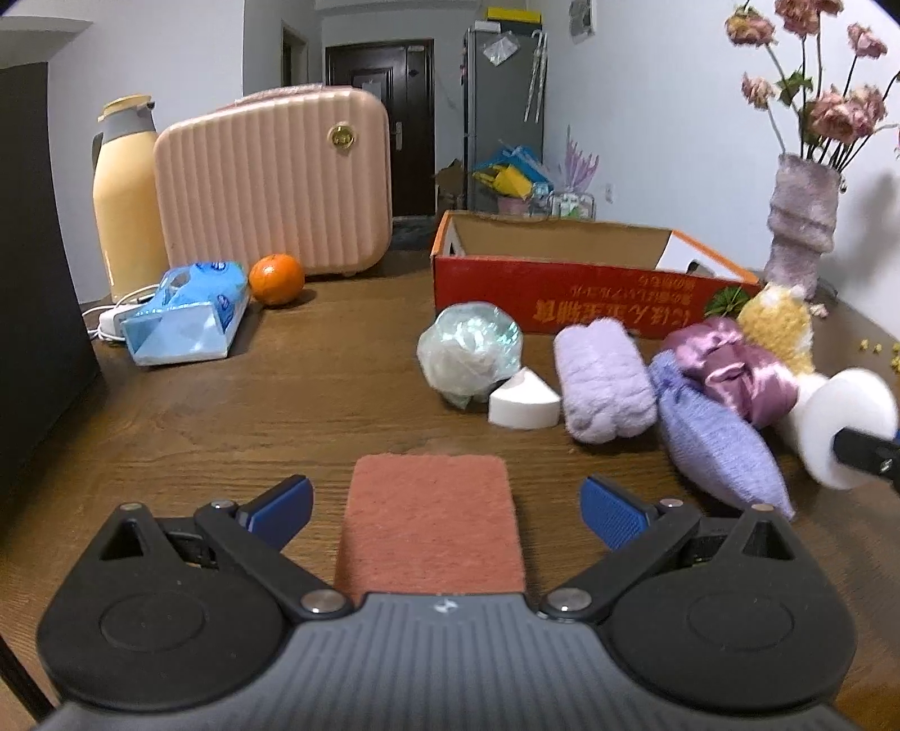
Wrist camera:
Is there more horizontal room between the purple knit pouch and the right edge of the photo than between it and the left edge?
No.
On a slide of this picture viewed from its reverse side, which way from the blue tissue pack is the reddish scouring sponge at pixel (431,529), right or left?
Left.
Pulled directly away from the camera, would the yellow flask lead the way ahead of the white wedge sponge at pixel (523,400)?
Yes.
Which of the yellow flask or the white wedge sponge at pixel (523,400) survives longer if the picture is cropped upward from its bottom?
The yellow flask.
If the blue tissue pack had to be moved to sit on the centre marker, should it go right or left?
Right.
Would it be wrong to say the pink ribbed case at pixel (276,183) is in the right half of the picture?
Yes.
